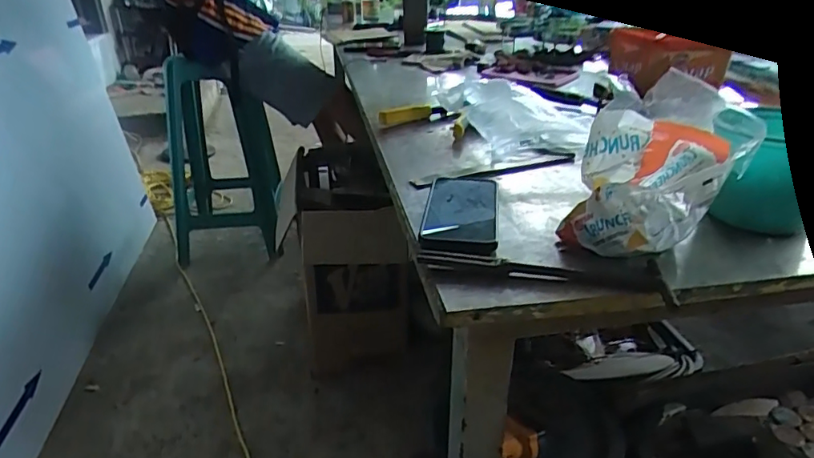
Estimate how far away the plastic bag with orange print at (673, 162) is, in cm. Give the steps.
Edge pixels: (709, 85), (596, 254)
True span ≈ 19.3 cm
Span in pixels = √((709 - 596)² + (254 - 85)²) = 203 px
Focal length ≈ 550 px
Depth = focal length · true span / span in pixels = 550 · 19.3 / 203 = 52.3 cm
